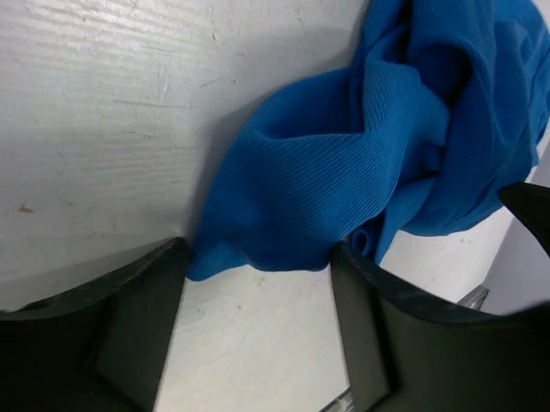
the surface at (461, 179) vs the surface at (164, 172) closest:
The surface at (164, 172)
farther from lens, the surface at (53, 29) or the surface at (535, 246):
The surface at (535, 246)
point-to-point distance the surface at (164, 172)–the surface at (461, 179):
0.167 m
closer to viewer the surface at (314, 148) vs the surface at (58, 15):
The surface at (58, 15)
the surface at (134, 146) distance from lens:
0.122 m
